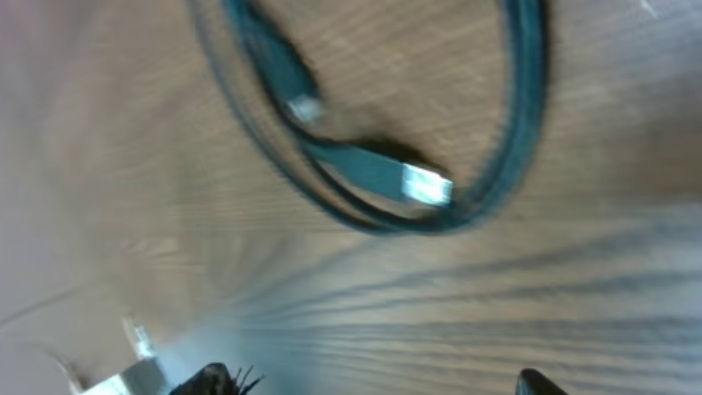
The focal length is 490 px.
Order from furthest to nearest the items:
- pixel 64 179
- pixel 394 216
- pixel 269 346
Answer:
1. pixel 64 179
2. pixel 269 346
3. pixel 394 216

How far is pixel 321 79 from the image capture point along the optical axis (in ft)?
0.580

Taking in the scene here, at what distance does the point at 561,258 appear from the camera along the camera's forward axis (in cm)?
12.8

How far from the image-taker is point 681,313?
10.8 centimetres

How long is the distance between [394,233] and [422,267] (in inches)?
0.66

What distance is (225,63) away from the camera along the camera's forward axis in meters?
0.224

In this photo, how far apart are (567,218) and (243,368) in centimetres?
36.4

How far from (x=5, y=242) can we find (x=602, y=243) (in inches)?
33.19

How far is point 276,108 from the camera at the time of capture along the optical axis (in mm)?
207

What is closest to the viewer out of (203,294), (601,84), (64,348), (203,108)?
(601,84)

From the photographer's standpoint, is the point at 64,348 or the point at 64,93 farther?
the point at 64,348

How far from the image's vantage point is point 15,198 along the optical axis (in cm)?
74.9

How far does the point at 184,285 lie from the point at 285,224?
0.819 ft

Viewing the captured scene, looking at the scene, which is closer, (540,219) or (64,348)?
(540,219)

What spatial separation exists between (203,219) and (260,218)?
0.288 feet

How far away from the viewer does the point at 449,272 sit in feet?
0.543

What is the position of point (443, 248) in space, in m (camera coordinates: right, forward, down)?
(0.032, 0.163, 0.017)

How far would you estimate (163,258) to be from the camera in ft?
1.532

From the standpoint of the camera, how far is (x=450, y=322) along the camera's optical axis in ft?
0.578

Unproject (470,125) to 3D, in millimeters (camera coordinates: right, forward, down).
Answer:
(34, 135, -20)

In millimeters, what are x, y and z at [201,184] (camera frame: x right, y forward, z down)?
(-93, 310, -8)

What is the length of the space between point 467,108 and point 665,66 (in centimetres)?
5.0

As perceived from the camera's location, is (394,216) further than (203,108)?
No
